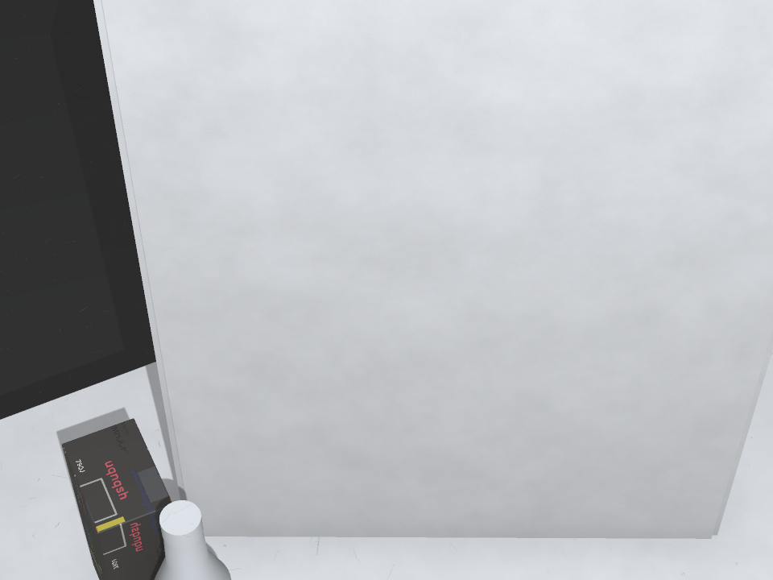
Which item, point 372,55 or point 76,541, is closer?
point 372,55

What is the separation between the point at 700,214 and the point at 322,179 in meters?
0.263

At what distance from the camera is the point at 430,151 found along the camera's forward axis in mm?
1002

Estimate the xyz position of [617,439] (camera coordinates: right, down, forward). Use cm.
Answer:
(19.0, 12.2, 123.7)

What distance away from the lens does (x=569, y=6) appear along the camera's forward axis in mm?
913

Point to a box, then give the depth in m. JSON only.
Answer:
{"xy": [118, 501], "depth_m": 1.157}

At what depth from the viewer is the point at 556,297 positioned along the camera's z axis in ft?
3.638

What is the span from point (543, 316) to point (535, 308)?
0.012 metres

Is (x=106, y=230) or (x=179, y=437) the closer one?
(x=179, y=437)

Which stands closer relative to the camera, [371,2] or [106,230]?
[371,2]

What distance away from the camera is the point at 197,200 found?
3.399 ft

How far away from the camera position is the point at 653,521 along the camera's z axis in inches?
52.23

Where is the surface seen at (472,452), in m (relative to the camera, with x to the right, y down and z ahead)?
(0.071, 0.134, 1.252)

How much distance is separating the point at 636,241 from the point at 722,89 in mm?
144

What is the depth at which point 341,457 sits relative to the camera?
125.8 cm

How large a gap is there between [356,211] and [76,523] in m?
0.483

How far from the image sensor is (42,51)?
113.23 inches

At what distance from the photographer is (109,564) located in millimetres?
1172
